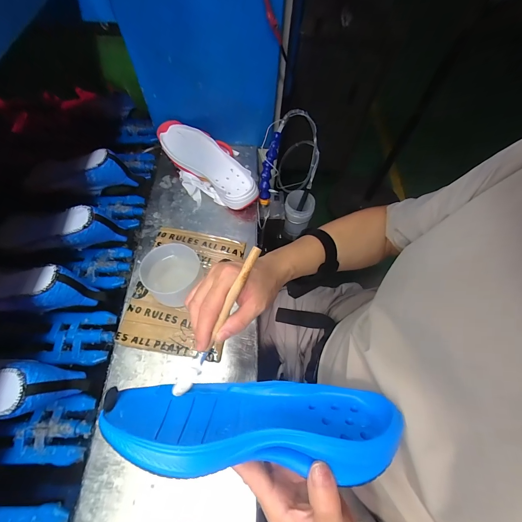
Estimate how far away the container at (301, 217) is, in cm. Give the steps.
Edge pixels: (295, 190), (294, 239)
True size ≈ 13.1 cm
Size in the image = √((295 - 294)² + (239 - 190)²) = 49 px
Focal length ≈ 270 px
Distance = focal length × true size / size in the image = 270 × 13.1 / 49 = 72.2 cm
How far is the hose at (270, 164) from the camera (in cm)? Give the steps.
Edge pixels: (275, 131), (262, 205)
True size ≈ 15.7 cm
Size in the image = √((275 - 262)² + (205 - 131)²) = 75 px
Distance = focal length × true size / size in the image = 270 × 15.7 / 75 = 56.5 cm
